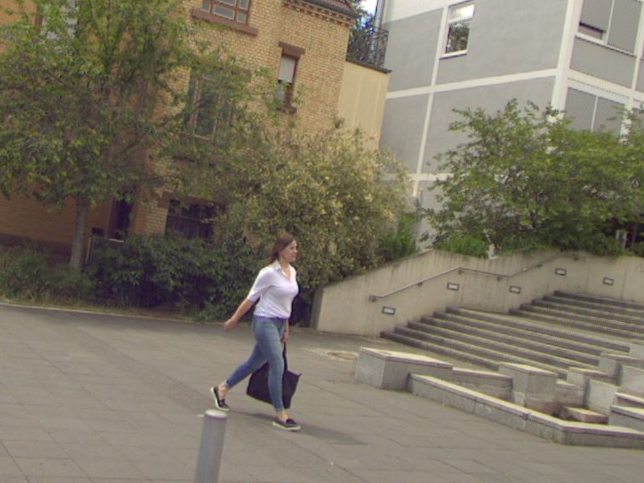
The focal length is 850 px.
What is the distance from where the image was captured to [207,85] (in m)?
20.8

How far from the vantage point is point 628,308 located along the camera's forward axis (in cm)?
2005

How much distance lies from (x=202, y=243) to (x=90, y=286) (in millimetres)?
3019

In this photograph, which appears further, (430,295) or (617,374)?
(430,295)

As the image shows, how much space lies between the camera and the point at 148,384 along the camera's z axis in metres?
8.92

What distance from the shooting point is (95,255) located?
59.6 ft

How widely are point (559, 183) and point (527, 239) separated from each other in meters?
1.57

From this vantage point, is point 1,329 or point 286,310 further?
point 1,329

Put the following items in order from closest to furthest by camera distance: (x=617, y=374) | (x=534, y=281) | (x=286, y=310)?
(x=286, y=310)
(x=617, y=374)
(x=534, y=281)

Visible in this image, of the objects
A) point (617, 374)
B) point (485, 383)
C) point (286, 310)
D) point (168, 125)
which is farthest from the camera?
point (168, 125)

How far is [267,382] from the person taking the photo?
7987 millimetres

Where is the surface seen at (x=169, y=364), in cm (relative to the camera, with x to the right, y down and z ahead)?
(-195, 152, 1068)

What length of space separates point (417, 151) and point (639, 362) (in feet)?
65.0

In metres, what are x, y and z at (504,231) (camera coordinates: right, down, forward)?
(4.60, -0.25, 23.03)

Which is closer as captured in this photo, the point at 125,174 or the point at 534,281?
the point at 125,174

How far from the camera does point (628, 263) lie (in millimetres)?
22971

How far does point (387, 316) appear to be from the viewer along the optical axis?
19.2 m

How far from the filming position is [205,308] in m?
18.0

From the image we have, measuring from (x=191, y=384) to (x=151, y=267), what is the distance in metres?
7.26

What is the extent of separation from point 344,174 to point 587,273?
712cm

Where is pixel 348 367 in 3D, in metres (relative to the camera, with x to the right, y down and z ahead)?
(0.38, 1.90, 13.46)

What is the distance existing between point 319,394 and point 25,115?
26.0 feet

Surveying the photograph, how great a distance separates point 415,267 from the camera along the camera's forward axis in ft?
64.1
